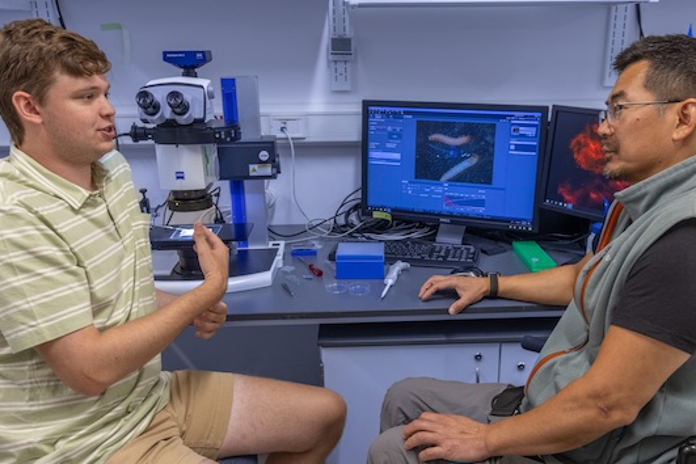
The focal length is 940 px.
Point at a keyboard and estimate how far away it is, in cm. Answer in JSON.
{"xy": [427, 253], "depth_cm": 250.6}
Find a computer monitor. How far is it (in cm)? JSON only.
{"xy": [454, 164], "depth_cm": 255.3}
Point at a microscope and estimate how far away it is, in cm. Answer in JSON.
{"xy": [203, 167], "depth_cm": 228.8}
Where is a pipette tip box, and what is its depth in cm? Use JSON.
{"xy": [361, 261], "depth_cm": 239.0}
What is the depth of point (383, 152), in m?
2.601
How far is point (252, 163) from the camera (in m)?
2.400
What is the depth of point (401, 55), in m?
2.738
